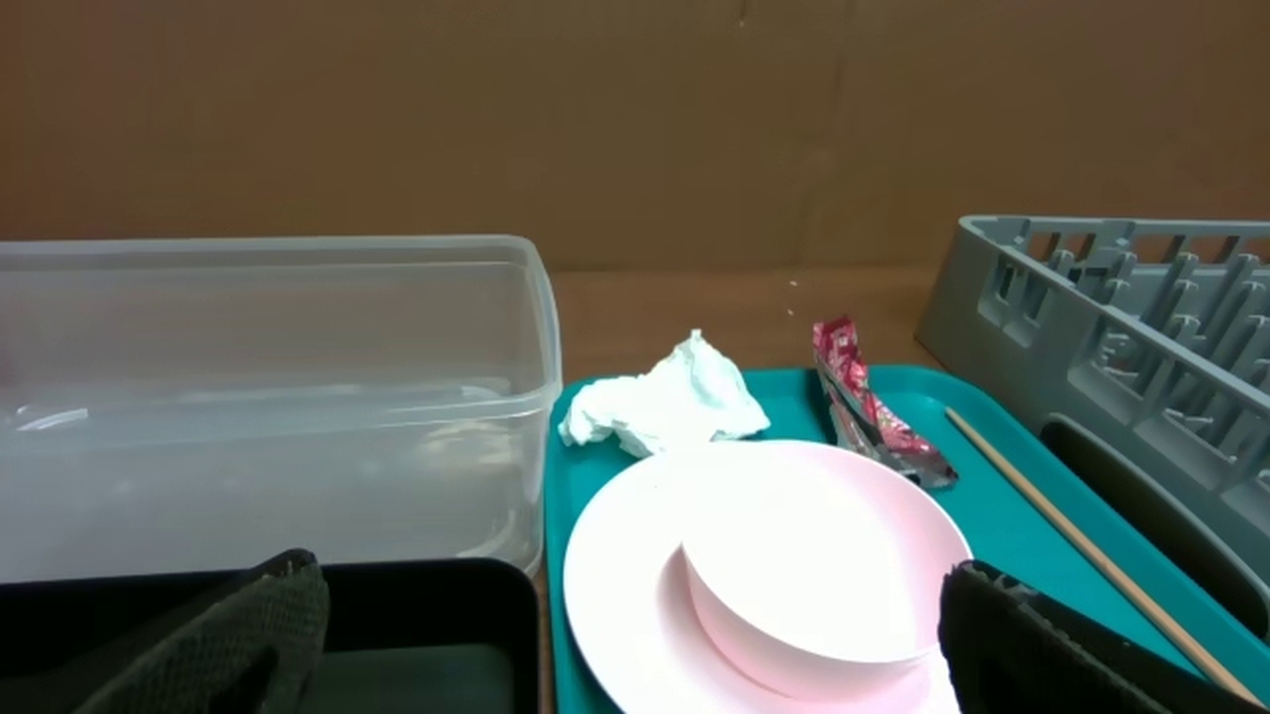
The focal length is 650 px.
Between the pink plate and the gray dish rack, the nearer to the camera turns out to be the pink plate.
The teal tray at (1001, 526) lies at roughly 0.348 m from the camera.
